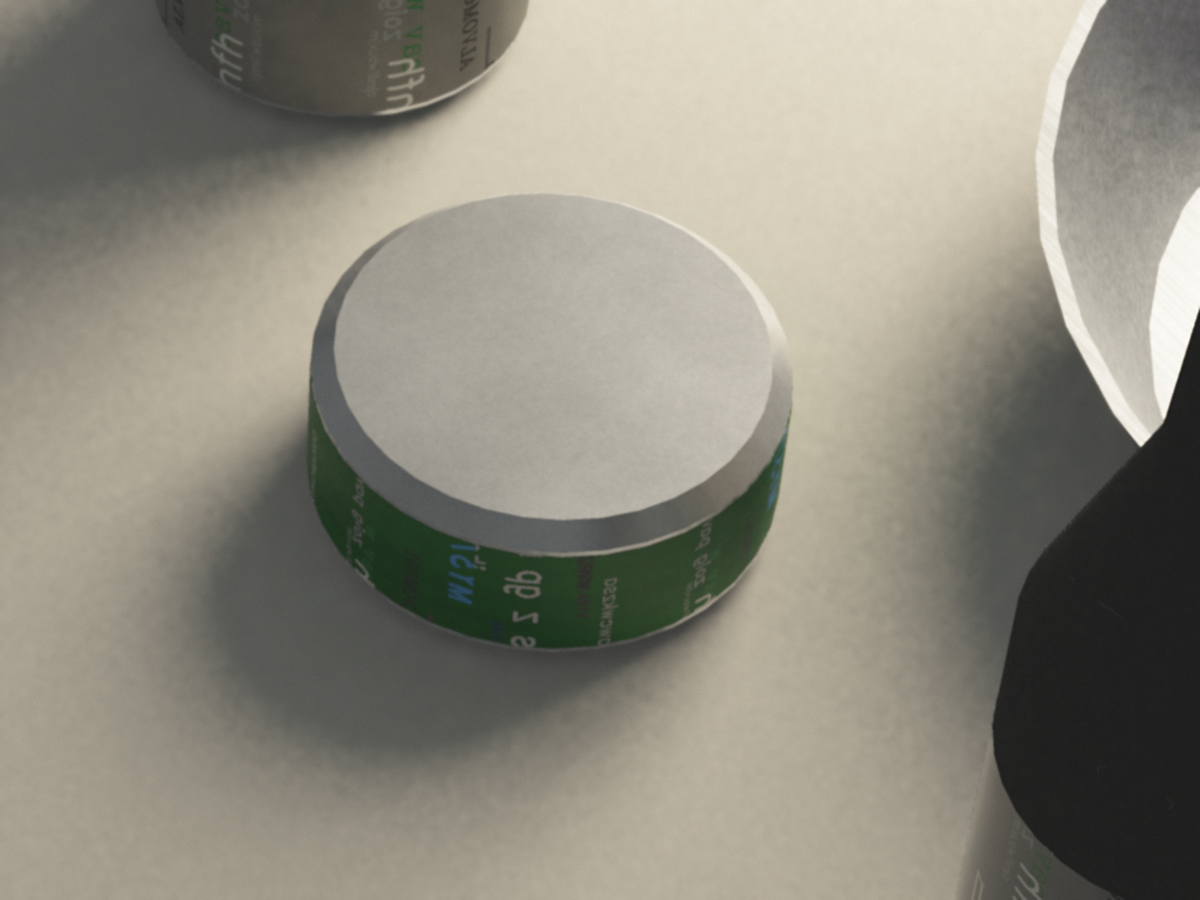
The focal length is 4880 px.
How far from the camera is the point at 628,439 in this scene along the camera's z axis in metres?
0.841

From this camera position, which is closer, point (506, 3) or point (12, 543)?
point (12, 543)

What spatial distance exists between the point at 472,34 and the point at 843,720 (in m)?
0.164

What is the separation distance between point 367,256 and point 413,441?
46mm

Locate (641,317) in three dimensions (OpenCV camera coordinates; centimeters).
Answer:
(0.7, -2.3, 86.0)

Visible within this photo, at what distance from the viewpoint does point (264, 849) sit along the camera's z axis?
2.696ft

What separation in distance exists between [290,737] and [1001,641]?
12.8cm

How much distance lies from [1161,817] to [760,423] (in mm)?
192

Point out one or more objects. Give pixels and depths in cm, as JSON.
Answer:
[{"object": "can", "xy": [547, 421], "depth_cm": 84.2}]

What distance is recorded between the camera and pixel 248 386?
35.03 inches

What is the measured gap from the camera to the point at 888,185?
3.066 ft

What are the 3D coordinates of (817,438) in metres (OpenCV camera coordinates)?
(0.040, -0.002, 0.891)

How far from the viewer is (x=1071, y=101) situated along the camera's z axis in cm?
89.3

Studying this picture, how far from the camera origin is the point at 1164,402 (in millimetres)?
897

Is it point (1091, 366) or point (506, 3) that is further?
point (506, 3)

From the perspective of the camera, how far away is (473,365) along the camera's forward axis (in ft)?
2.788

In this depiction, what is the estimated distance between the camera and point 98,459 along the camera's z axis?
2.873 ft
